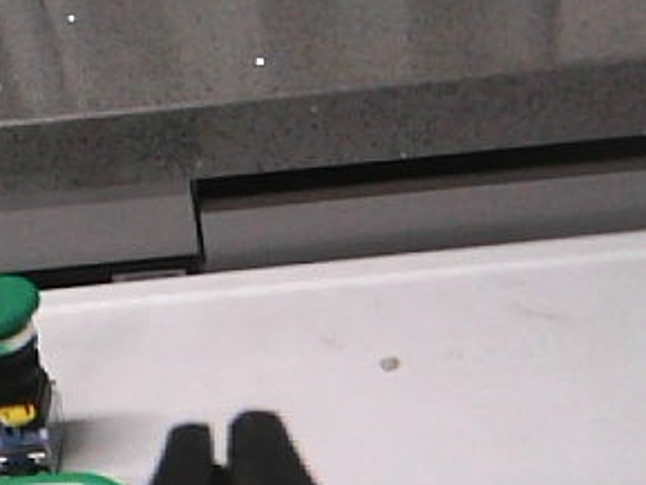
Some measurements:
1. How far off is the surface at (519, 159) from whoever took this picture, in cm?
That's 57.8 cm.
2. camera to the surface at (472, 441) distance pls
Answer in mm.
Maybe 452 mm.
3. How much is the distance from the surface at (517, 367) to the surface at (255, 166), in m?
0.156 m
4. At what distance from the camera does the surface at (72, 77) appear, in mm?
Roughly 573 mm from the viewpoint.
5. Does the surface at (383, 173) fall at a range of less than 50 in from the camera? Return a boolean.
true
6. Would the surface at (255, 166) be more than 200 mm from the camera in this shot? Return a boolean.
true
